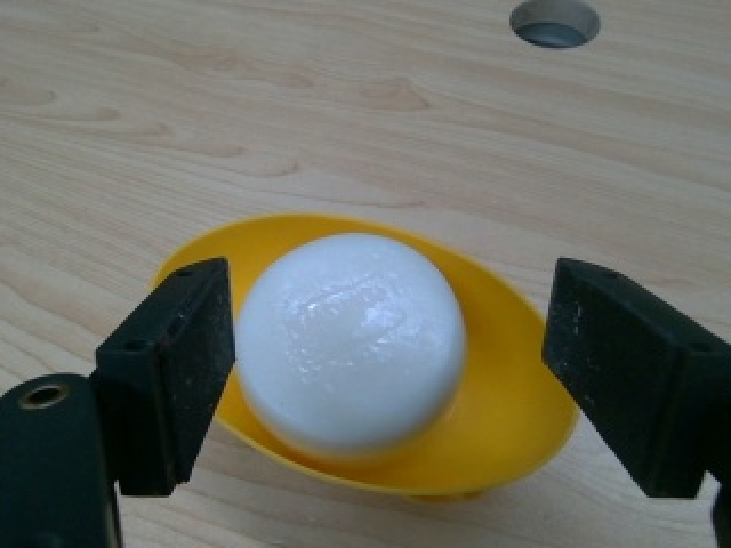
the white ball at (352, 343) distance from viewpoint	13.2 centimeters
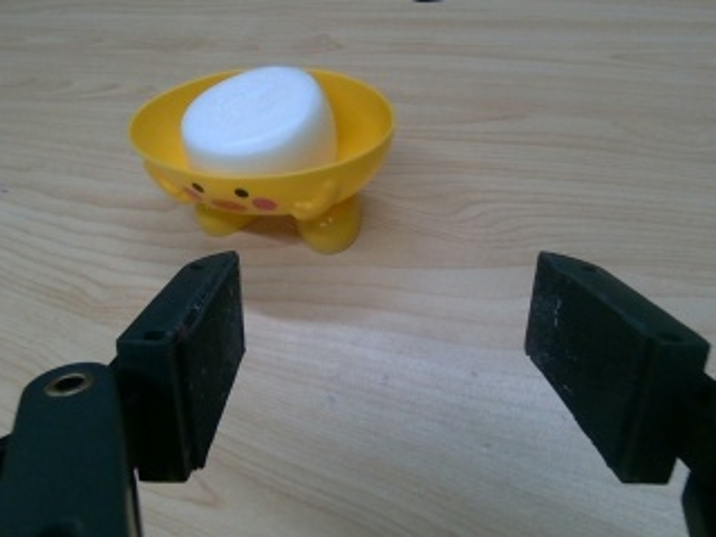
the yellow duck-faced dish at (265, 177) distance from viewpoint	18.3 centimeters
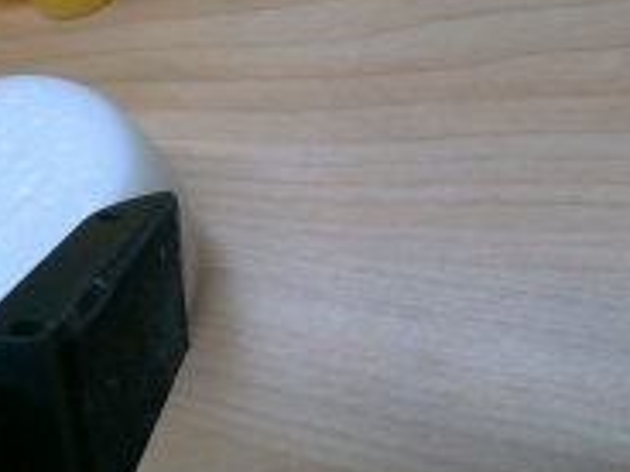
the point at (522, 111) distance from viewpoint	16.3 centimeters
